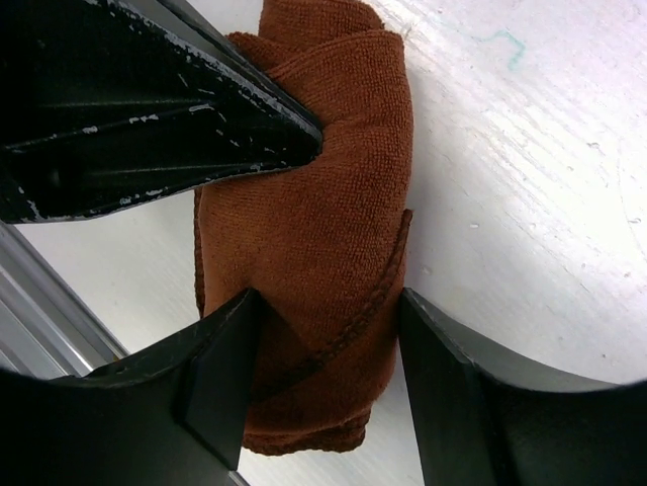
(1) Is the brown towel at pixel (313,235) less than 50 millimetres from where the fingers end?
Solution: Yes
